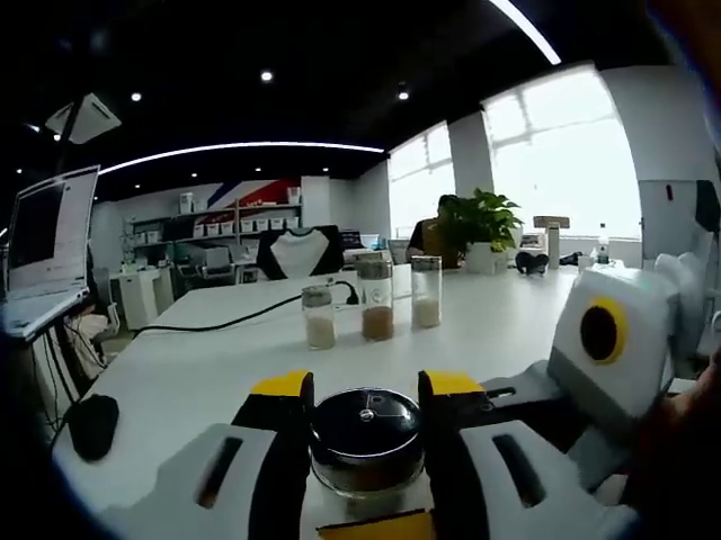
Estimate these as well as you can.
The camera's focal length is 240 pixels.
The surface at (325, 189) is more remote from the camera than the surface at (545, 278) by 15 ft.
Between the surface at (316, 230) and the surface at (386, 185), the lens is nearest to the surface at (316, 230).
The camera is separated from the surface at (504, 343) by 1 ft.
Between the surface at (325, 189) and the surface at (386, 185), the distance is 5 ft.
